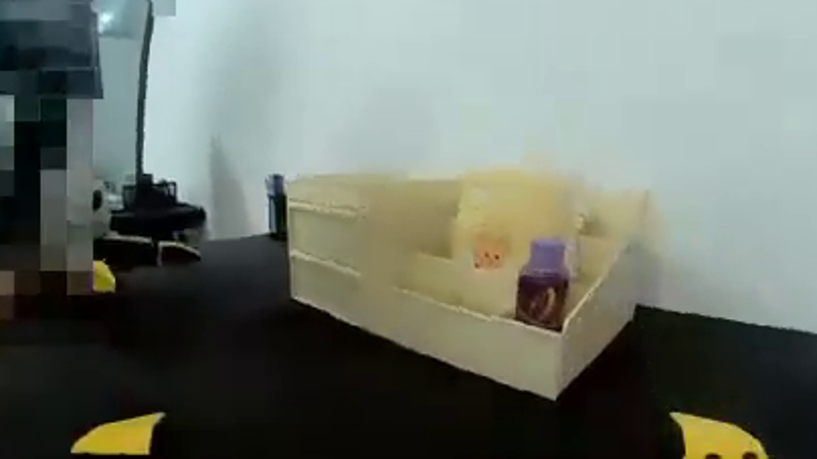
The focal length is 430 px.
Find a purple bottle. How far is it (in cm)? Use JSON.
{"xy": [545, 278], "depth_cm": 31.1}
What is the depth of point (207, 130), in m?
1.334
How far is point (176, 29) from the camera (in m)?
1.614
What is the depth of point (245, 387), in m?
0.286
